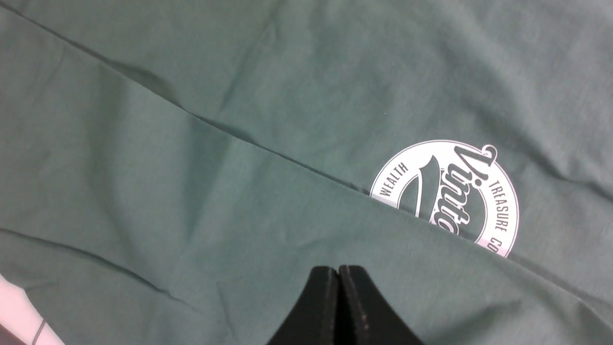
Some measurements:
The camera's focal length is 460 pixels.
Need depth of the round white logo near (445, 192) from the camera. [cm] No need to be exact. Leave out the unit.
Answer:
26
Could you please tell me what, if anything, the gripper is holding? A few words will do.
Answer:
Nothing that can be seen.
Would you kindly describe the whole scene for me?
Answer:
A dark green fabric item with folds and creases fills almost the entire view, with a round white printed design on its right side. Dark, pointed gripper tips come in from the bottom centre. A small patch of a pale surface shows at the lower left corner.
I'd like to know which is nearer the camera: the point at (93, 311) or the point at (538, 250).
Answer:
point at (538, 250)
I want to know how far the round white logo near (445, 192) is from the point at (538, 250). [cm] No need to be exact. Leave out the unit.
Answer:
6
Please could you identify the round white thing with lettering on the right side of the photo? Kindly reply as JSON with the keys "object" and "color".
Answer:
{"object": "printed logo on fabric", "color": "white"}
